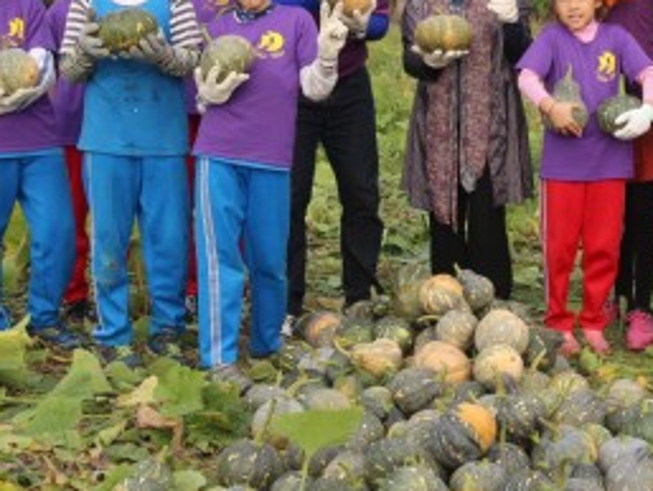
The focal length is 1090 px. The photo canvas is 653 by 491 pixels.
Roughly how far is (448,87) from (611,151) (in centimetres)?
79

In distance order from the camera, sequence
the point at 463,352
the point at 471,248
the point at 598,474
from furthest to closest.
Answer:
the point at 471,248 > the point at 463,352 > the point at 598,474

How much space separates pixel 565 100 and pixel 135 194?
1.85m

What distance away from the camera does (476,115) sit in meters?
4.87

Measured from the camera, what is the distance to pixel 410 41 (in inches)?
193

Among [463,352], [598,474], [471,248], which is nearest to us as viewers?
[598,474]

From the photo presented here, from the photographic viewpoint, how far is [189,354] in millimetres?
4754

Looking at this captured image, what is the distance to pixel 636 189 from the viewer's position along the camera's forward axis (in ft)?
16.6

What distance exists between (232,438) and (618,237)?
2078 millimetres

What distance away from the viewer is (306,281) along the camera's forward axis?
5.93m

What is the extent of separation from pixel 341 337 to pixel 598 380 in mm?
1025

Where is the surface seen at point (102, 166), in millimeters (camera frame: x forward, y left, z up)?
(4536, 892, 324)

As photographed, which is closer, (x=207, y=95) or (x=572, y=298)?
(x=207, y=95)

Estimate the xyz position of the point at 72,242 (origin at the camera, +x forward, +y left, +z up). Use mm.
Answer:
(4940, 1093, 20)

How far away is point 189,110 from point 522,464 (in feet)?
7.80

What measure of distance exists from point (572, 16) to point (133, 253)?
102 inches

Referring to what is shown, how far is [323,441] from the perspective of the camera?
9.59 feet

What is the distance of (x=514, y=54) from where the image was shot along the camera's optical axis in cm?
495

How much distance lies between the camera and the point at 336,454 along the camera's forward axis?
3.22 m

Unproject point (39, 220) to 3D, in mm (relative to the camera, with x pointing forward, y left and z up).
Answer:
(4833, 1206, 117)

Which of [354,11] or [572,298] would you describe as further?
[572,298]

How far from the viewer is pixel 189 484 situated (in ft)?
10.6
